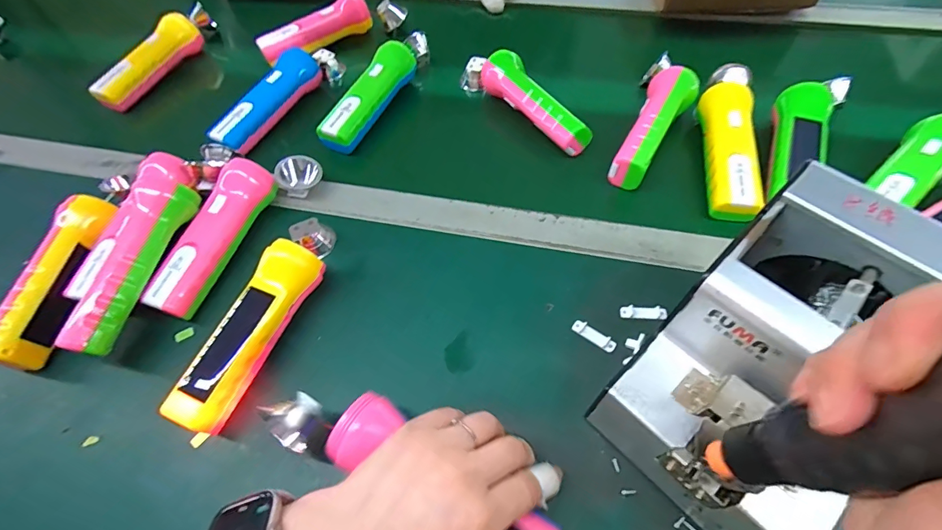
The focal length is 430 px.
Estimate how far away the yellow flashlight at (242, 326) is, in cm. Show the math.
Endpoints: (305, 248), (183, 428)
True size ≈ 18.3 cm
Size in the image = √((305 - 183)² + (428 - 248)²) = 217 px
Depth = focal length × true size / size in the image = 430 × 18.3 / 217 = 36.3 cm
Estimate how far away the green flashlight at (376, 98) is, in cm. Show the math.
Endpoints: (422, 31), (326, 147)
True size ≈ 17.8 cm
Size in the image = √((422 - 326)² + (147 - 31)²) = 151 px
Depth = focal length × true size / size in the image = 430 × 17.8 / 151 = 50.7 cm
